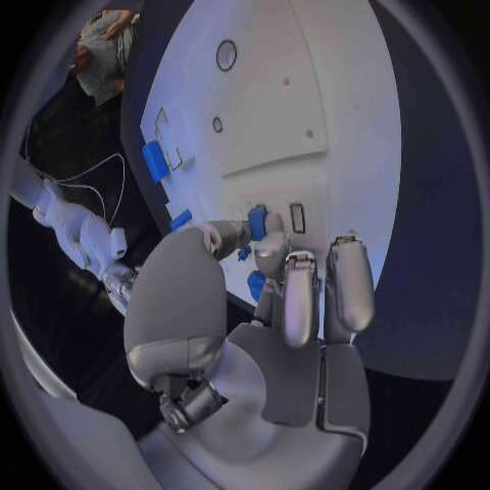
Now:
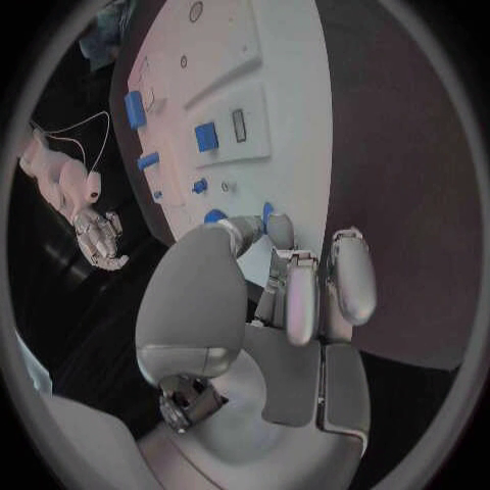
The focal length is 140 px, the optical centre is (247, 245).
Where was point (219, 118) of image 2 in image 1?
[273, 204]
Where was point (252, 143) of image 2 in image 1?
[310, 235]
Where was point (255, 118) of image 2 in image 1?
[317, 216]
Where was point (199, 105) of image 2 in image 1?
[243, 178]
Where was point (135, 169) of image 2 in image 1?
[159, 211]
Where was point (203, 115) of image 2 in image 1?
[251, 194]
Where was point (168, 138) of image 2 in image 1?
[202, 199]
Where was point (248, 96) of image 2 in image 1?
[310, 191]
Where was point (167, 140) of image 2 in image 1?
[201, 201]
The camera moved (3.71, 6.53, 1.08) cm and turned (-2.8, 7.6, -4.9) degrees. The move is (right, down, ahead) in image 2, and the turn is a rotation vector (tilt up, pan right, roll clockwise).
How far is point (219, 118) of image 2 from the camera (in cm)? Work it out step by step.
Match in image 1: (273, 204)
Lens distortion: too large to triangulate
Depth ≈ 11.6 cm
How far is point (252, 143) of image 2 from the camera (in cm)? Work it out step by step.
Match in image 1: (310, 235)
Lens distortion: too large to triangulate
Depth ≈ 11.3 cm
